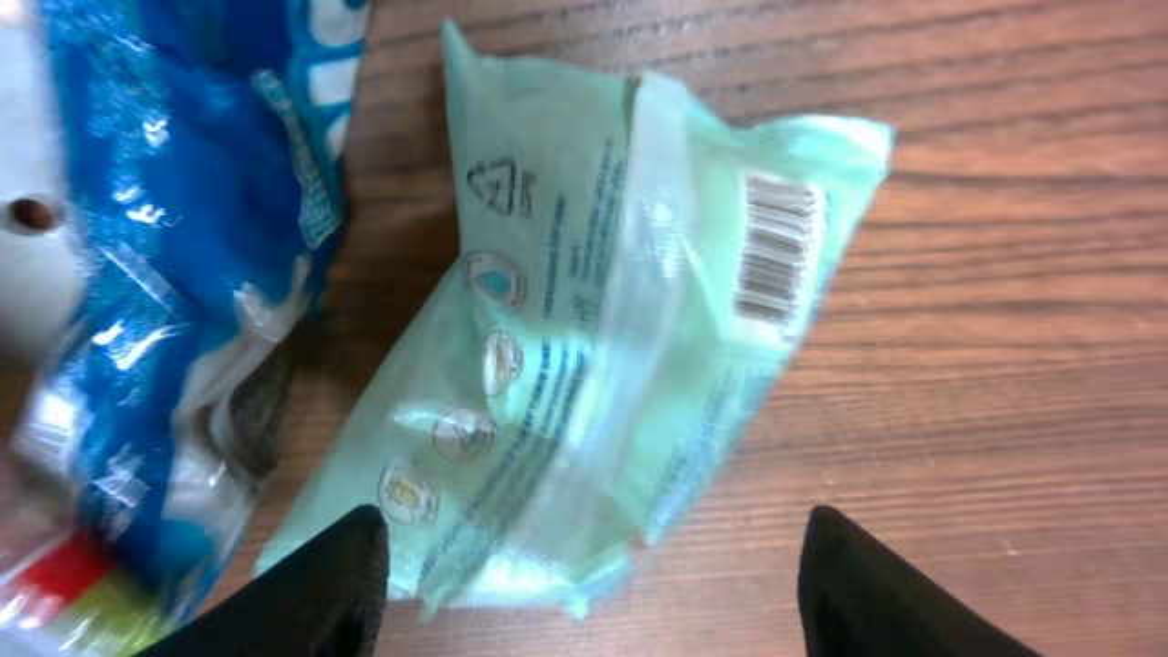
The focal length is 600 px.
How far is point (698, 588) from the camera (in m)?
0.174
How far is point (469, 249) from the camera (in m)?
0.111
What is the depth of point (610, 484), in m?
0.115
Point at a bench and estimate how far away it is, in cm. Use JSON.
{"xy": [1022, 365], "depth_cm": 15.5}
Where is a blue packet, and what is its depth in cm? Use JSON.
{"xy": [165, 274], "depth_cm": 9.4}
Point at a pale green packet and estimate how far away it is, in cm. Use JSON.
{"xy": [603, 329], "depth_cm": 10.7}
